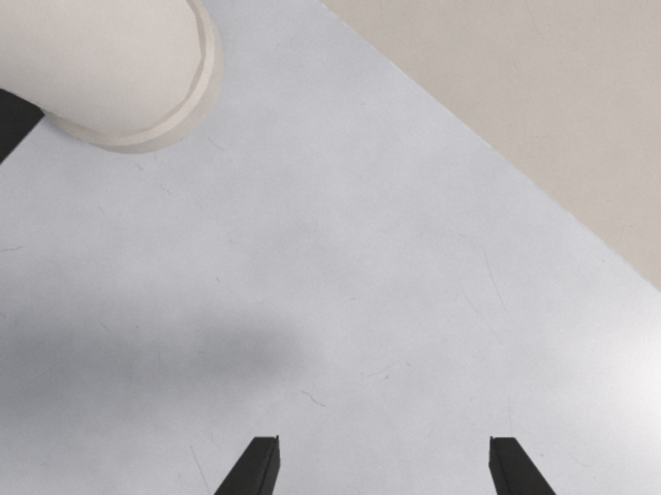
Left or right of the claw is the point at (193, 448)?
left

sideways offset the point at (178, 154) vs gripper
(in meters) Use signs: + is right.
-0.101

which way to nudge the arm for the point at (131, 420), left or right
left

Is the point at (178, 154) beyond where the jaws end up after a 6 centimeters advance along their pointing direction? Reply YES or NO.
YES.

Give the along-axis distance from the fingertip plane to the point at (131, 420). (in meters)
0.081

